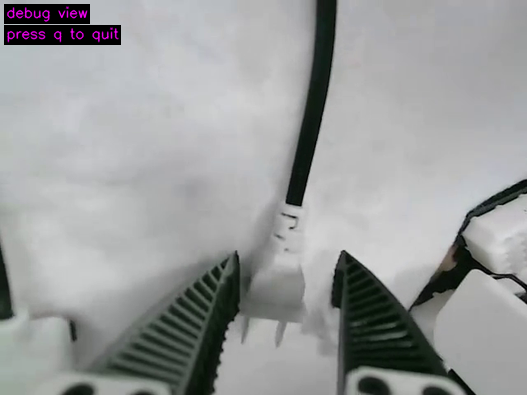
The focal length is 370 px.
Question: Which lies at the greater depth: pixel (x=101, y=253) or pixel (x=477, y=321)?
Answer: pixel (x=477, y=321)

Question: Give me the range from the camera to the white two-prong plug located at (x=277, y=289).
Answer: roughly 5.0 inches

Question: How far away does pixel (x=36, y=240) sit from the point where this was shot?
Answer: roughly 3.9 inches

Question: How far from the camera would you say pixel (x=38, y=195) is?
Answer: roughly 3.7 inches

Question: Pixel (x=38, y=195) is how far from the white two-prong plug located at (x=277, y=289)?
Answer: roughly 3.1 inches

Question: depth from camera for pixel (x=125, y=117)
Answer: roughly 3.7 inches

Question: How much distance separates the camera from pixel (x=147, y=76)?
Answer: roughly 3.6 inches

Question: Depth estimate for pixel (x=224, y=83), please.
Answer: roughly 3.9 inches

